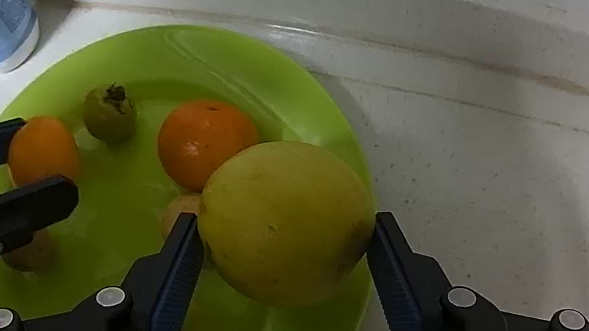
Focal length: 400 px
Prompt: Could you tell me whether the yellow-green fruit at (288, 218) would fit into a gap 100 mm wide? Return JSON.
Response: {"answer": true}

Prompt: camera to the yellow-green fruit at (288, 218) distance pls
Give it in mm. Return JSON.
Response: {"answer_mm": 95}

